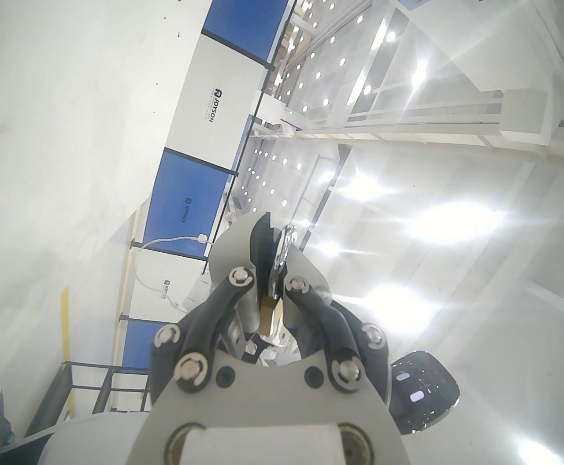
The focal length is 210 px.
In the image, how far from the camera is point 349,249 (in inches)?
204.87

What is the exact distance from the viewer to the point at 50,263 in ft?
0.603

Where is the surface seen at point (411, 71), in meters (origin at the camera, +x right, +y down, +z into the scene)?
(2.856, -3.333, 4.123)

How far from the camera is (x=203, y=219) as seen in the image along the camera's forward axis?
10.770ft

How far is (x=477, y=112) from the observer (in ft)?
10.395

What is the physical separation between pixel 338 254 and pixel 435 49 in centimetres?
460.7

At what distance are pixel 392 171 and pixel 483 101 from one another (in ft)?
6.363

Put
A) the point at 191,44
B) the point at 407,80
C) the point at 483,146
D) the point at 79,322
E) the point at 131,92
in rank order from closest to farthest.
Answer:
the point at 131,92 → the point at 191,44 → the point at 79,322 → the point at 483,146 → the point at 407,80

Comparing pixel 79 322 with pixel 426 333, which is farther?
pixel 426 333

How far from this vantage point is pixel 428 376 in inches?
20.93

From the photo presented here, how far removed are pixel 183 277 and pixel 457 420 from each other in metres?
4.838

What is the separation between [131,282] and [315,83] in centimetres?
857.4

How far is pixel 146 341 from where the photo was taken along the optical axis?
13.680 feet

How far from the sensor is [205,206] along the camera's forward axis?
10.470 ft

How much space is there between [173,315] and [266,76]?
4309 mm

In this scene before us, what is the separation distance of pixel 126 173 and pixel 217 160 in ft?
9.118

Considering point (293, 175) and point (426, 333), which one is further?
point (293, 175)

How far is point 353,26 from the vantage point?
585.7 centimetres

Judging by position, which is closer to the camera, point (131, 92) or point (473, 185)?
point (131, 92)

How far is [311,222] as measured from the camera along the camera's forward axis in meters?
6.962

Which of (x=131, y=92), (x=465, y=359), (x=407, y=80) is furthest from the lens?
(x=407, y=80)

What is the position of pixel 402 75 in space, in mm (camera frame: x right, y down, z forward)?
(2785, -3385, 4310)

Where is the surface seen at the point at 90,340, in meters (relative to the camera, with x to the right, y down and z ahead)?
(-2.261, 1.340, 2.452)
